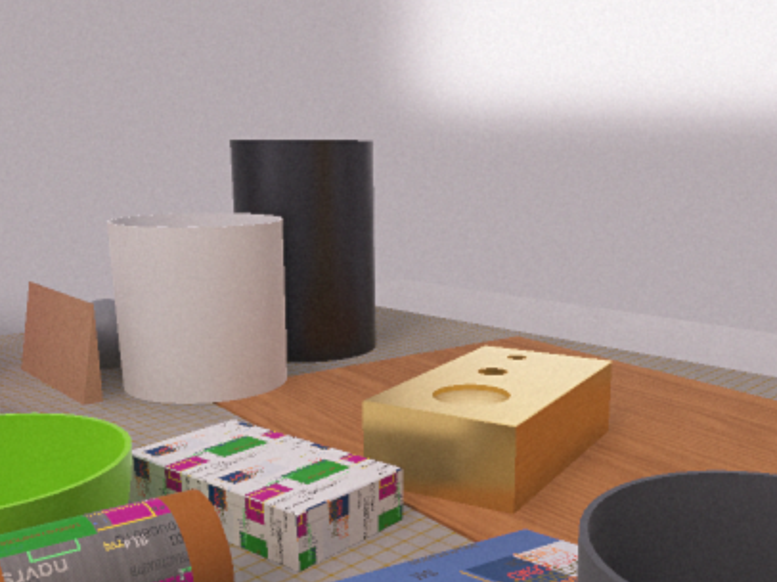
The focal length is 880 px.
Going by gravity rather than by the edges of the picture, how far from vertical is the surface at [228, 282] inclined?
1°.
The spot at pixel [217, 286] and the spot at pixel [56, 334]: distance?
151 mm.
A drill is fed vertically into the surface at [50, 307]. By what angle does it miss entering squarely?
79°.
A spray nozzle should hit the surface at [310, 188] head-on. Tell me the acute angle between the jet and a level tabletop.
0°.
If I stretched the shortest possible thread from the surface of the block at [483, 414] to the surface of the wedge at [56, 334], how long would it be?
252 mm.
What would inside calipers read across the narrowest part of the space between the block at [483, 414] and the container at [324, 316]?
193 mm.
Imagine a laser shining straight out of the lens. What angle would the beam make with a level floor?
9°.
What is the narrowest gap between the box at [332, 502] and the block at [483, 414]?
21 mm.
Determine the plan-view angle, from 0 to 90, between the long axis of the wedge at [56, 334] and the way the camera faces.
38°.
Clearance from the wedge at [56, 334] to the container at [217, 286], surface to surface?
18 mm.
